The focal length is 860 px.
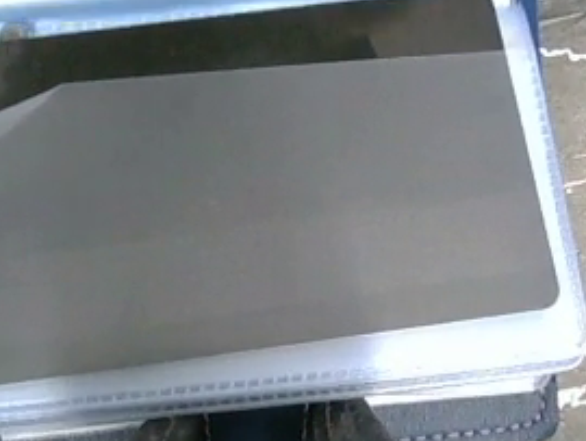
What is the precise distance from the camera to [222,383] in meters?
0.121

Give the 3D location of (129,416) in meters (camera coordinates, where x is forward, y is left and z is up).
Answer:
(0.121, 0.024, -0.028)

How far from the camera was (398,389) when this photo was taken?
0.406 feet

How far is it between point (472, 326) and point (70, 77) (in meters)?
0.071

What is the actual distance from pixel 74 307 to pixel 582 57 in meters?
0.098

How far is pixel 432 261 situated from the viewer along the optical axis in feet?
0.408

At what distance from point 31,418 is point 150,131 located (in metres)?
0.045

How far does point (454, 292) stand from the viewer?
0.405ft

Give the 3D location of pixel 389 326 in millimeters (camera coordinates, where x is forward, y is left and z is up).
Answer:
(123, -14, -15)

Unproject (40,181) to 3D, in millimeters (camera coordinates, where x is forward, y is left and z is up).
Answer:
(127, 37, 6)

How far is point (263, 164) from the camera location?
128 millimetres

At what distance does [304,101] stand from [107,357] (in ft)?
0.157

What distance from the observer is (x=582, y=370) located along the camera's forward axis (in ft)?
0.517

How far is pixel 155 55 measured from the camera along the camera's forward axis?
134 mm

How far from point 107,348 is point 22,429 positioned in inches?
0.75

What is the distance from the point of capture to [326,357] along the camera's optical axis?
12.2 cm

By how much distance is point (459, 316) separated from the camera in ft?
0.403

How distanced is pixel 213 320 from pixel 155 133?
29mm
